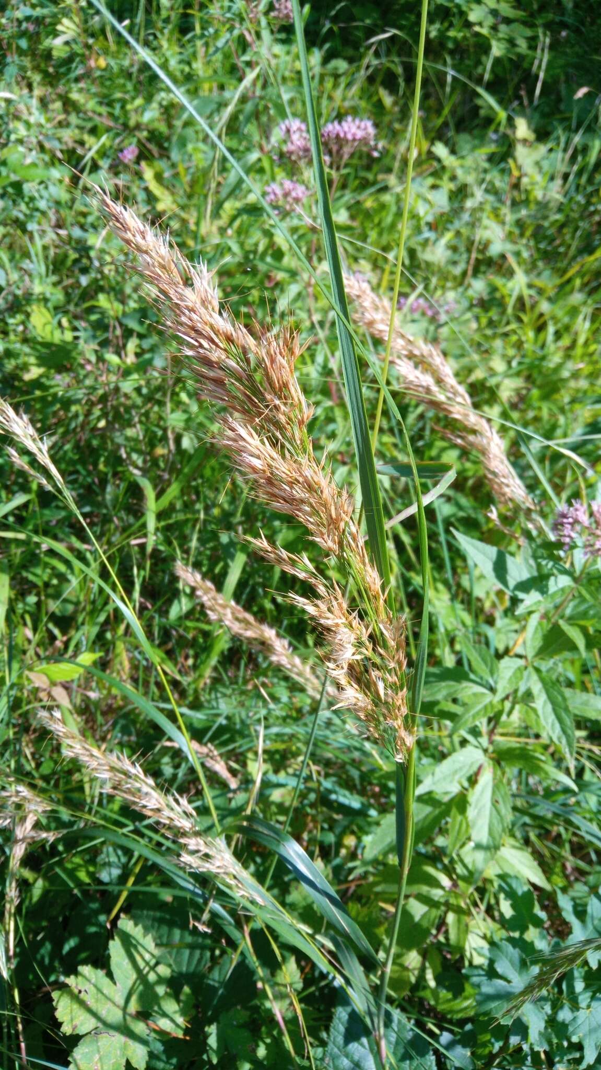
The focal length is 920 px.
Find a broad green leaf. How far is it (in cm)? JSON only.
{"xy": [306, 876], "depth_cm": 33.4}
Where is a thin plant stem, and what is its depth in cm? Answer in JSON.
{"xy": [400, 898], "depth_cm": 31.3}
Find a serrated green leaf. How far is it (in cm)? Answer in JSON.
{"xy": [487, 816], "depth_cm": 42.9}
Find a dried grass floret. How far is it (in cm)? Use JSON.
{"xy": [282, 470], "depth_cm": 26.9}
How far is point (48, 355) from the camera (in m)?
0.575
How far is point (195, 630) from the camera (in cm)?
57.9
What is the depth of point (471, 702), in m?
0.441
